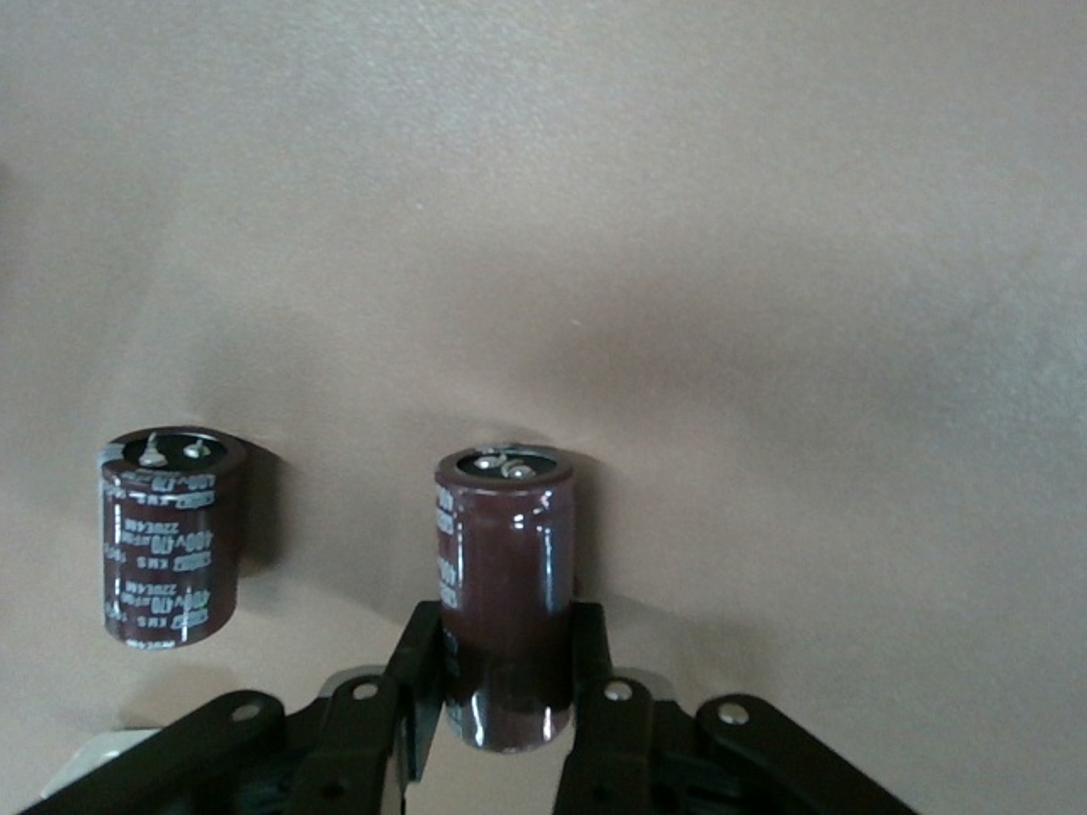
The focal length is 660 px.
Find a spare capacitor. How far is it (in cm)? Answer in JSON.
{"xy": [167, 539], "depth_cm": 14.5}
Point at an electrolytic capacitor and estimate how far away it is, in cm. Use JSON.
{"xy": [505, 561], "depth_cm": 13.2}
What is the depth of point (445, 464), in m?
0.143
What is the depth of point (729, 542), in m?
0.152
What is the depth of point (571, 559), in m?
0.144
